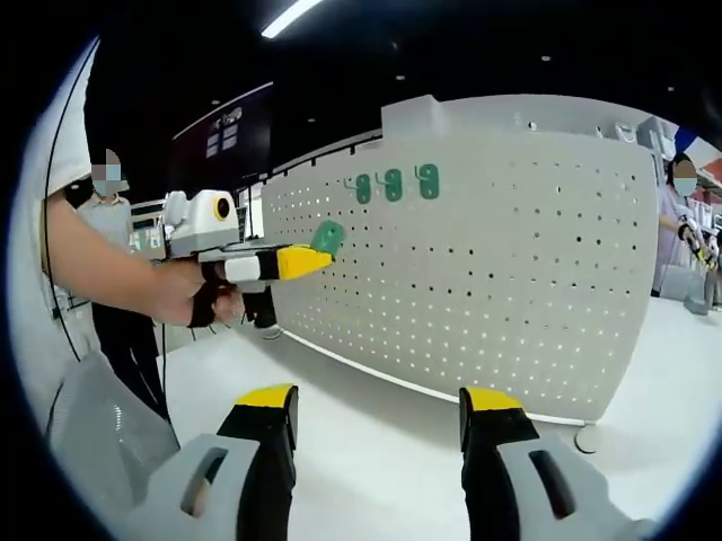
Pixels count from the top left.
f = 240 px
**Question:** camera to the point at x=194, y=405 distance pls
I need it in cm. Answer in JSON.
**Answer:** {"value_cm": 28.8}

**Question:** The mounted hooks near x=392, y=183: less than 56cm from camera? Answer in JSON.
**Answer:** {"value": true}

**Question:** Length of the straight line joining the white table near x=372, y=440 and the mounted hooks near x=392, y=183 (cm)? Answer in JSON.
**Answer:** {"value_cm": 34.6}

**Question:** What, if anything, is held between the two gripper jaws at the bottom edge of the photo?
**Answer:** The jaws at the bottom edge are open and hold nothing.

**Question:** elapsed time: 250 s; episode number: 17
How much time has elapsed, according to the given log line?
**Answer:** 250 s

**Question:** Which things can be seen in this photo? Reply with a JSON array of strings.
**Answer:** ["pegboard", "green hooks", "white table", "hand-held gripper with yellow tips", "open gripper jaws", "person's arm", "people in face masks", "ceiling light"]

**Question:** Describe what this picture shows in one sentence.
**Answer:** A wide-angle view over a white table shows a person using a yellow-tipped gripper to hold a green piece near a pegboard with green hooks on it, while other people stand in the background.

